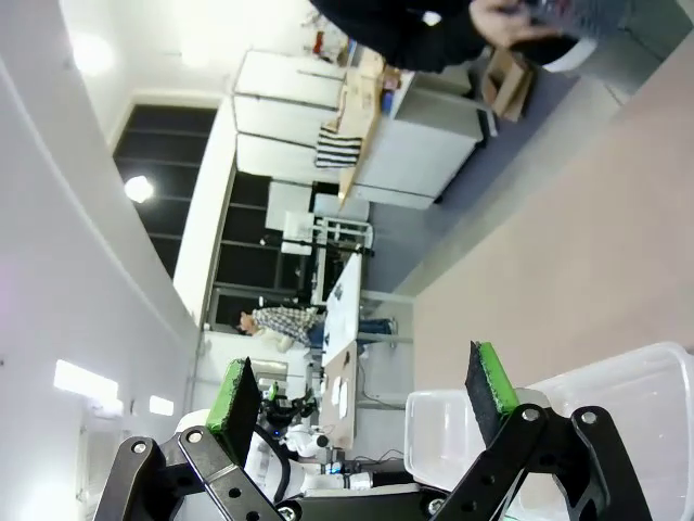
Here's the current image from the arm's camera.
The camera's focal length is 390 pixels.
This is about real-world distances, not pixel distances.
Q: What's the as-the-crow-flies distance from the spot at (336, 343) to the spot at (324, 98)? Answer in a sentence.
A: I get 11.7 feet.
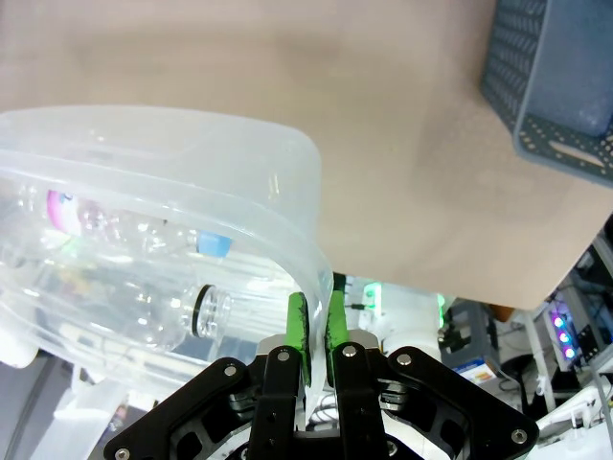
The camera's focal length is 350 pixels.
Q: What's the as-the-crow-flies distance from the spot at (492, 131) to the spot at (89, 419)? Answer in a sentence.
A: I get 3.7 feet.
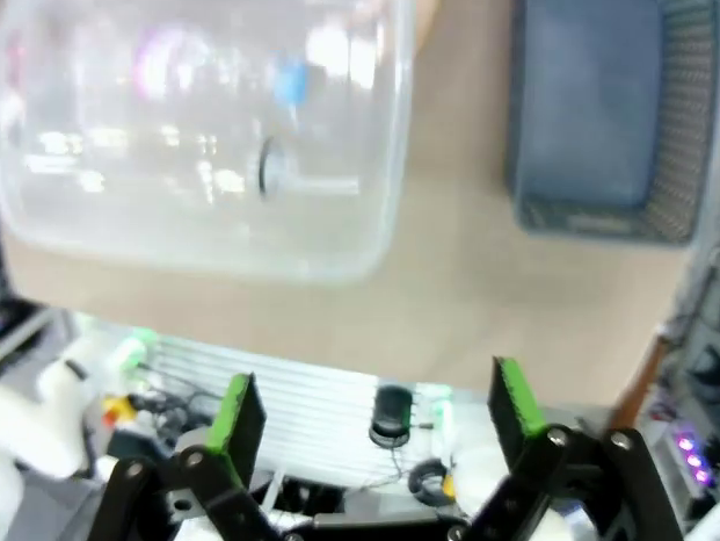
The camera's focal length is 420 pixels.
Q: What's the as-the-crow-flies distance from the blue basket at (604, 108) to the spot at (340, 94)? Answer in a sentence.
A: I get 1.1 feet.
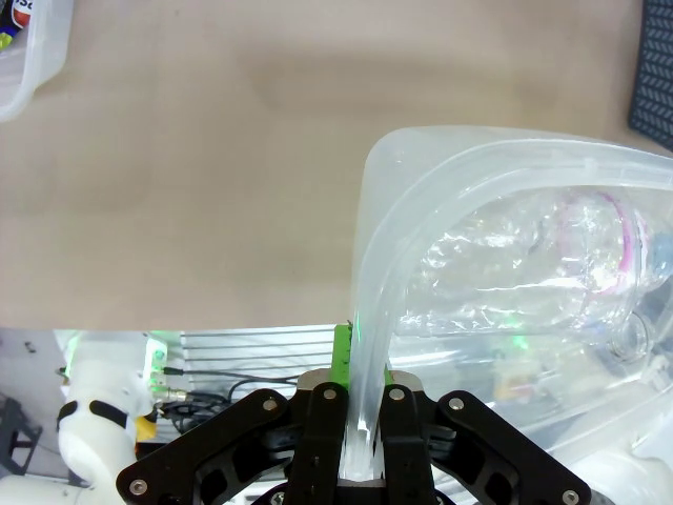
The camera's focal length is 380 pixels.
Q: What's the as-the-crow-flies distance from the spot at (181, 26) to the spot at (618, 32)? Answer in a sentence.
A: I get 1.6 feet.
